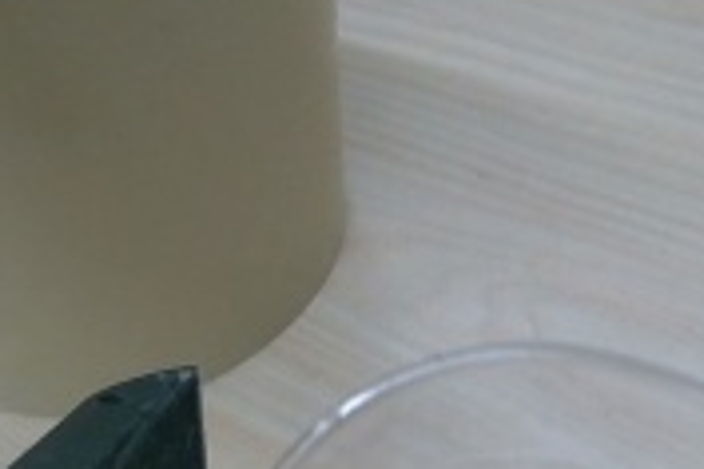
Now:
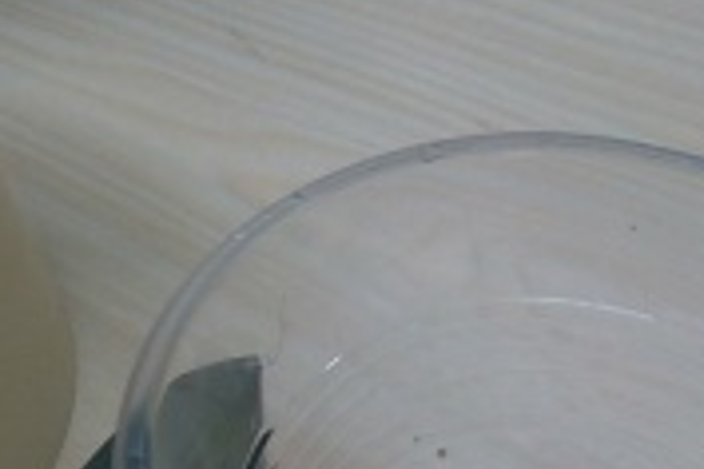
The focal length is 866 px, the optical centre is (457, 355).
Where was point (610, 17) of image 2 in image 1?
[592, 69]
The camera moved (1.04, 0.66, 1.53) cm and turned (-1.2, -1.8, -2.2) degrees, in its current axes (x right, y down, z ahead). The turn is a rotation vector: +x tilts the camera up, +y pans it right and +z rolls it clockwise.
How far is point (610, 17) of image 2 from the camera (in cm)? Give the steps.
In image 1: (592, 69)
Lens distortion: small
Corrected for the turn = (592, 69) rotated by (1.2, 1.8, 2.2) degrees = (632, 53)
Disparity in y = 53 − 17 = 36 px
Pixels from centre = 53 − 355 = -302 px
Depth = (focal length × move down − pixels from centre × move ahead) ÷ disparity = (866 × 0.66 − (-302) × 1.53) ÷ 36 = (571.56 − (-462.06)) ÷ 36 = 1033.62 ÷ 36 = 28.7 cm
